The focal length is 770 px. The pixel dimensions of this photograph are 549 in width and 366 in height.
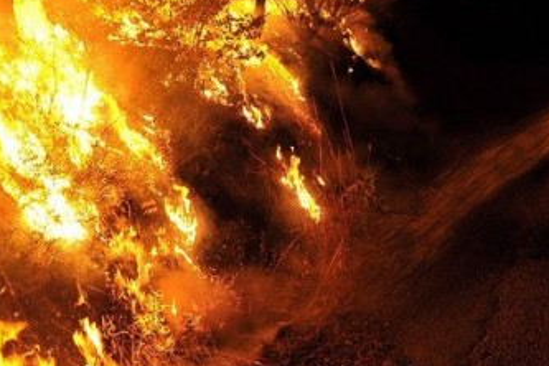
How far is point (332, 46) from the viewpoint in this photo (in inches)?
438

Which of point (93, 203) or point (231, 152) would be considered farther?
point (231, 152)

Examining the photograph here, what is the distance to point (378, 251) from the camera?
6309mm

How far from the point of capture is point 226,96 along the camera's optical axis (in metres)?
7.66

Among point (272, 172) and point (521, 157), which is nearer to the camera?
point (272, 172)

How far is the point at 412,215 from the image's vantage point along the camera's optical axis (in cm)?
712

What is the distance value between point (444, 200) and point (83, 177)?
3499 mm

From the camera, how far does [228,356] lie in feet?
16.0

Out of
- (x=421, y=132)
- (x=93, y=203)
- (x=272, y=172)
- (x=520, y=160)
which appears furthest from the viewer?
(x=421, y=132)

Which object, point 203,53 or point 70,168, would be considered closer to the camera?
point 70,168

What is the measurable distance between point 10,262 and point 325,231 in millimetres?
2392

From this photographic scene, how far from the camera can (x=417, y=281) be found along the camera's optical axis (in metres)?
5.61

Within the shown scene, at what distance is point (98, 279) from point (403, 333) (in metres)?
2.07

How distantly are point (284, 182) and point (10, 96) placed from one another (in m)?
2.44

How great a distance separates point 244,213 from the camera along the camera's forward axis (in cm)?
657

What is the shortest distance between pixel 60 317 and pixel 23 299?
271mm

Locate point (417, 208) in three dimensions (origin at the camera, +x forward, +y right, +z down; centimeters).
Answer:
(731, 136, 23)

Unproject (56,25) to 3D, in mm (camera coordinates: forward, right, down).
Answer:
(7291, -2070, -1506)

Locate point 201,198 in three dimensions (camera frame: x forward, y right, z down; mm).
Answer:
(6458, -597, 117)

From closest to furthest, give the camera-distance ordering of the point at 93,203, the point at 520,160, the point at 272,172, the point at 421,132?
the point at 93,203, the point at 272,172, the point at 520,160, the point at 421,132

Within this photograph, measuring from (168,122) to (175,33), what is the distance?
4.15ft

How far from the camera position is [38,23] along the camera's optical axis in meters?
7.27

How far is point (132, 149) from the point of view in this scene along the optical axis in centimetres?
646
